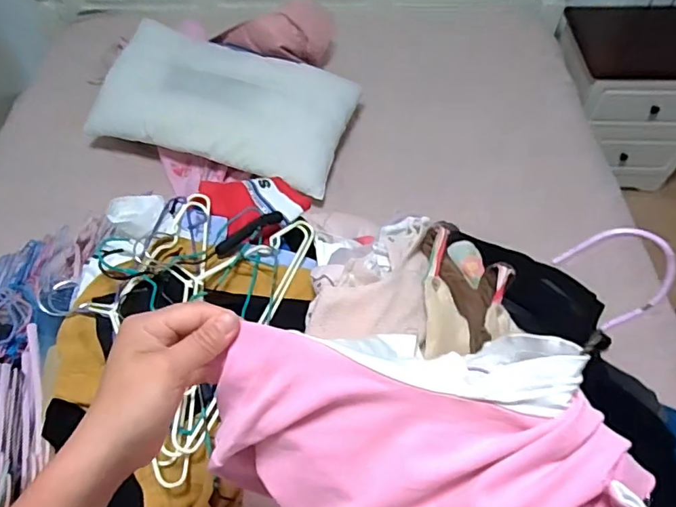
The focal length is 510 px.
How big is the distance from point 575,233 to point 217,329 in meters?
1.11

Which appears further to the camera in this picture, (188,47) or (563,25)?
(563,25)

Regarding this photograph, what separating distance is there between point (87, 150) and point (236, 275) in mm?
990

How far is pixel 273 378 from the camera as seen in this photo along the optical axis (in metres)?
0.34

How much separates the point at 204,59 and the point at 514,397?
4.442 feet

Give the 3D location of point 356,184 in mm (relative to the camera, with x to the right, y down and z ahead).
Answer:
(48, -184, 1412)

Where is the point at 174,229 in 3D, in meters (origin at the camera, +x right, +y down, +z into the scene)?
(-0.241, -0.035, 0.740)

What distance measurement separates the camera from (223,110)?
53.36 inches

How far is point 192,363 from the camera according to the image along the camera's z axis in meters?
0.32

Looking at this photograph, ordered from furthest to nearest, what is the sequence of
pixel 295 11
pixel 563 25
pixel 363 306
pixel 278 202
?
pixel 563 25 → pixel 295 11 → pixel 278 202 → pixel 363 306

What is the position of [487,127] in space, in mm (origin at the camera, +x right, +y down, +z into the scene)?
(445, -376, 1611)

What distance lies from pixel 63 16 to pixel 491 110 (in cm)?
161.3

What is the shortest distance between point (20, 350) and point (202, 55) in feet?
3.10

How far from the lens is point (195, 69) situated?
1373mm

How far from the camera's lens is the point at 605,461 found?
0.28m

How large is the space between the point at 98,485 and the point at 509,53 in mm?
2039

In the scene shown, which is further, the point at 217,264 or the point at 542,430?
the point at 217,264

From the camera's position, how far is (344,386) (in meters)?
0.33

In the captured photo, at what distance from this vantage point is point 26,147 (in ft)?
4.62

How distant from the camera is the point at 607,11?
1.93 m

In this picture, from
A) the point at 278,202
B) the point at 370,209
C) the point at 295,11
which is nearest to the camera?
the point at 278,202

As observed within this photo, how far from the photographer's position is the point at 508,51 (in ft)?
6.49

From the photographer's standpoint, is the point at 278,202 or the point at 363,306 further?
the point at 278,202
